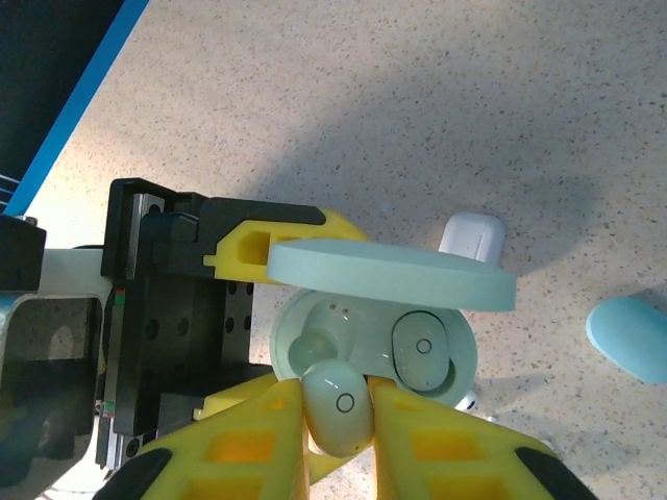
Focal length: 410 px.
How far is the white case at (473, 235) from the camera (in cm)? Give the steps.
True size ≈ 4.4 cm
Edge pixels: (445, 228), (503, 243)
Apparent size = √((503 - 445)² + (243 - 228)²) = 60 px
Distance = focal length × true size / apparent size = 410 × 4.4 / 60 = 30.1 cm
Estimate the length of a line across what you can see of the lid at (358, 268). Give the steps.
True size ≈ 5.4 cm
Edge pixels: (269, 256), (516, 290)
Apparent size = √((516 - 269)² + (290 - 256)²) = 249 px
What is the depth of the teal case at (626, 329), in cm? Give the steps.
True size ≈ 4.7 cm
Edge pixels: (626, 296), (626, 371)
Apparent size = 371 - 296 = 75 px
Distance = focal length × true size / apparent size = 410 × 4.7 / 75 = 25.7 cm
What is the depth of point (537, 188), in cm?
31.5
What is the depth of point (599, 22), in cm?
32.4
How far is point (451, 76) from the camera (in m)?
0.361
